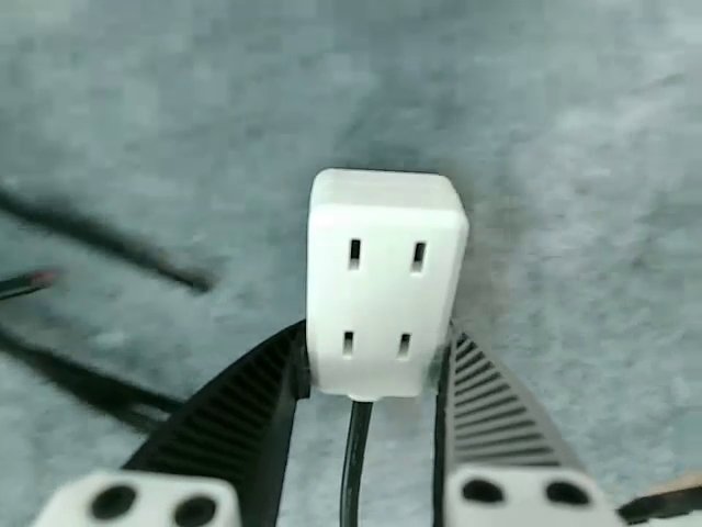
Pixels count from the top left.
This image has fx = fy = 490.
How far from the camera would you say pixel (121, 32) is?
About 9.1 cm.
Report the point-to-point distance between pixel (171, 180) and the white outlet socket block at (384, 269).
About 5.0 cm.
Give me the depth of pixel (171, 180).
About 10.6 cm.
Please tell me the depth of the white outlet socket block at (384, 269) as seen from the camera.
About 9.4 cm.
